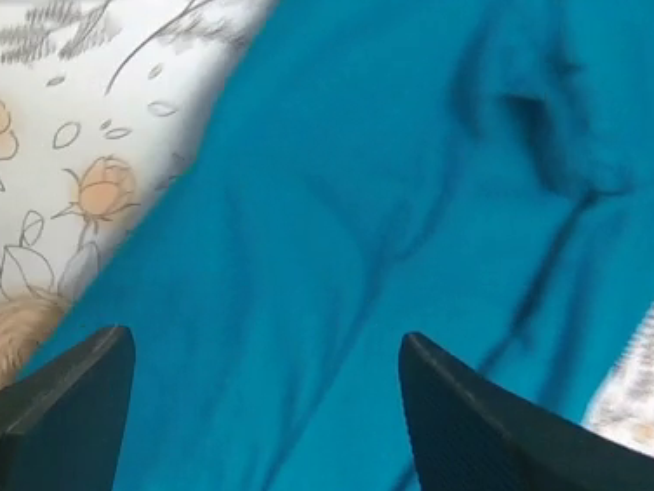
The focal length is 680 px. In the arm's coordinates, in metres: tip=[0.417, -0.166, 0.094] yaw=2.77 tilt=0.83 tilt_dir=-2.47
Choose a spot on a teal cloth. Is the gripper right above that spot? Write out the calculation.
Teal cloth: at (501, 100)
Where the gripper would land: (155, 285)
Offset right in the picture ≈ 0.146 m
Offset up in the picture ≈ 0.059 m
Picture right, in the arm's axes = (cos(yaw), sin(yaw)) = (cos(2.77), sin(2.77)) = (-0.932, 0.363)
Picture up, in the arm's axes = (-sin(yaw), cos(yaw)) = (-0.363, -0.932)
Move = offset right · picture right + offset up · picture up = 0.146 · (-0.932, 0.363) + 0.059 · (-0.363, -0.932) = (-0.157, -0.002) m
Target = tip + move = (0.417, -0.166) + (-0.157, -0.002) = (0.260, -0.168) m
Length of the move = √((-0.157)² + (-0.002)²) = 0.157 m
Lined up (within 0.02 m)? 0.157 ≥ 0.02, so no
